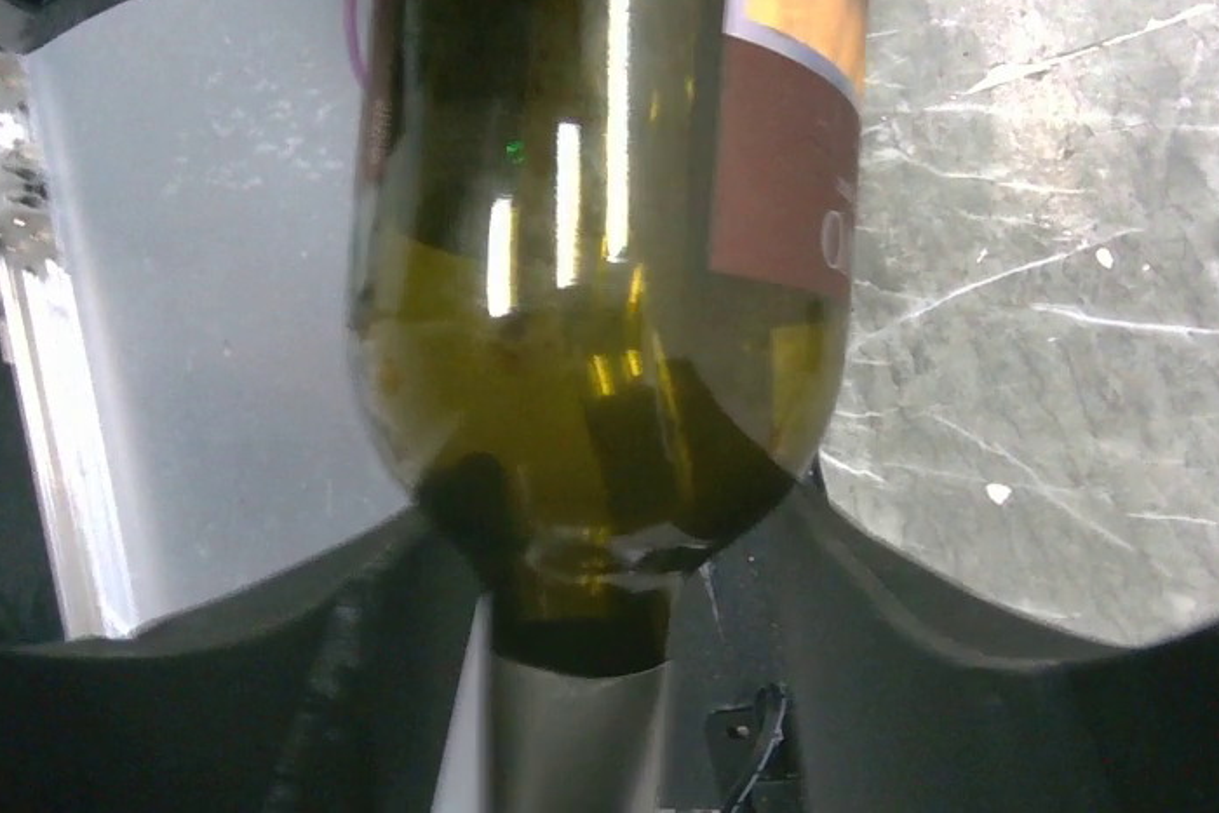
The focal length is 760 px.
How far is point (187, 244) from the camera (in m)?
0.50
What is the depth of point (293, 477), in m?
0.47
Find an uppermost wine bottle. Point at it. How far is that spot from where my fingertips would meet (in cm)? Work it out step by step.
Where the fingertips would meet: pixel (627, 487), depth: about 14.9 cm
Uppermost wine bottle: pixel (608, 185), depth: about 8.0 cm
Ahead = object depth - fingertip depth = 8.0 - 14.9 = -6.9 cm
Right of the fingertips: about 0.1 cm
Down from the fingertips: about -4.1 cm
Straight-line distance = sqrt(ahead^2 + right^2 + down^2) = sqrt((-6.9)^2 + 0.1^2 + (-4.1)^2) = 8.0 cm
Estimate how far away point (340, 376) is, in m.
0.46
